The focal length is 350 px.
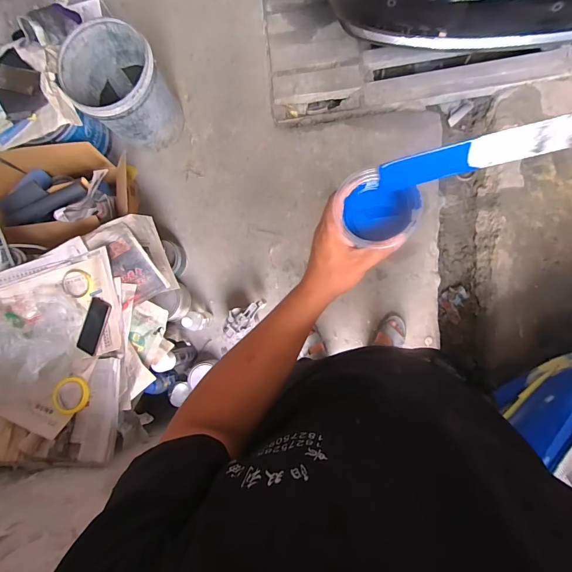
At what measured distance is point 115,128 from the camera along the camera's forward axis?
1.24 metres

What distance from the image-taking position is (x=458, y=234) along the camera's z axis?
1.54m

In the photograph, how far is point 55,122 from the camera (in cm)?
112.4

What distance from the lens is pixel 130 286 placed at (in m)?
1.03

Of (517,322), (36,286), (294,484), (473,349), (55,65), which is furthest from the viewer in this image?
(473,349)

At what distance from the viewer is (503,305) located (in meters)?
1.33

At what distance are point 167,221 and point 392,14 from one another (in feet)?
3.53

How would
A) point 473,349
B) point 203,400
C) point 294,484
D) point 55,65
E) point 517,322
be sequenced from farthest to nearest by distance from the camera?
point 473,349, point 517,322, point 55,65, point 203,400, point 294,484

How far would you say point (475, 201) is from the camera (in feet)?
4.99

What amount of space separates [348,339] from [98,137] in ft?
4.11

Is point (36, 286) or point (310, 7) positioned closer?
point (36, 286)

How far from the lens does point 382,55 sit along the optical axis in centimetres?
145.9

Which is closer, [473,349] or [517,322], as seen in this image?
[517,322]

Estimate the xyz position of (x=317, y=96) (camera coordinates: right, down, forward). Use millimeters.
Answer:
(134, -797, 1467)

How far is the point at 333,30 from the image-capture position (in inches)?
58.06

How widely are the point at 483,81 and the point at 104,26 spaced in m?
1.38

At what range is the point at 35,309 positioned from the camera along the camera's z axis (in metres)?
0.98

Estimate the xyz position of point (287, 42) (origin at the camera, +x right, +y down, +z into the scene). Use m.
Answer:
(0.006, -1.021, 1.463)

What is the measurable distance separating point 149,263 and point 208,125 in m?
0.74

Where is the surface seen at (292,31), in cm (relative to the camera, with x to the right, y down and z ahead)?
(2.8, -106.5, 146.2)

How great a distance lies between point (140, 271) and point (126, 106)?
54.6 centimetres

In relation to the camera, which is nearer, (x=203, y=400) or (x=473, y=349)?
(x=203, y=400)

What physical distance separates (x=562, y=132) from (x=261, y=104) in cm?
137.7
